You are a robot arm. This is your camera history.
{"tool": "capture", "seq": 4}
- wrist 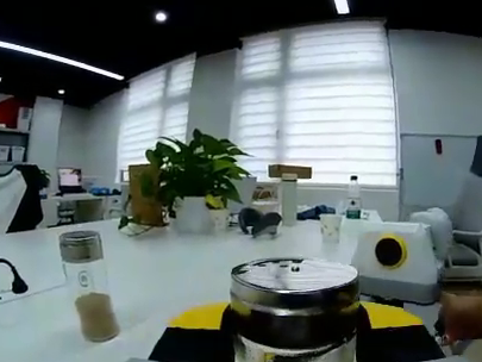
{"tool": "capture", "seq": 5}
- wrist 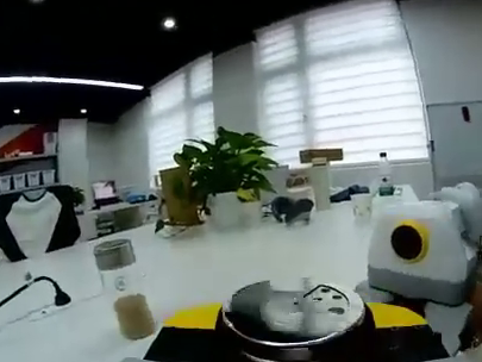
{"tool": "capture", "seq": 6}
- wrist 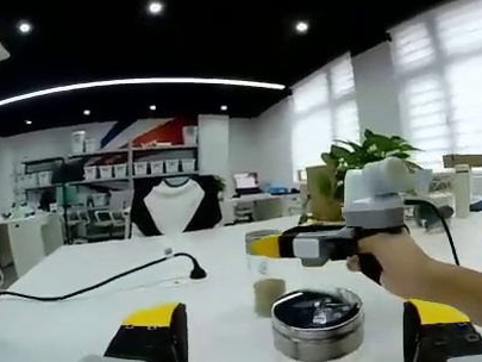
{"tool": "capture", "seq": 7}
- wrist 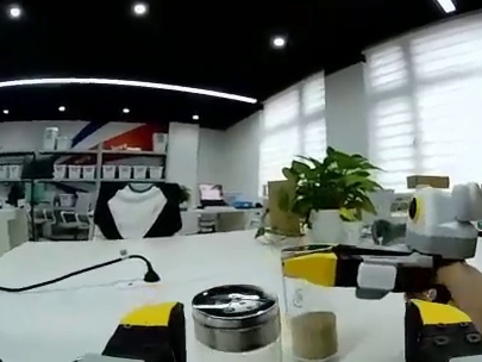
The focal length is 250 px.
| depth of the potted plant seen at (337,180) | 80.4 cm |
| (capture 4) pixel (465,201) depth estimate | 142.8 cm |
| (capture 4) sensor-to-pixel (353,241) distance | 69.4 cm |
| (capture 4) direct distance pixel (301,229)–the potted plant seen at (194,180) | 44.9 cm |
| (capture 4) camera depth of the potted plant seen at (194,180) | 84.7 cm |
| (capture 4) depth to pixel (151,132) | 344.7 cm |
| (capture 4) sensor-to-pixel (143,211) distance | 96.5 cm |
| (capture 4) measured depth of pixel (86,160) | 451.9 cm |
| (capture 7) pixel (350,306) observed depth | 33.4 cm |
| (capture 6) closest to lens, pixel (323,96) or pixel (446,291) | Pixel (446,291) |
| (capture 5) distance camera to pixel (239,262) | 52.0 cm |
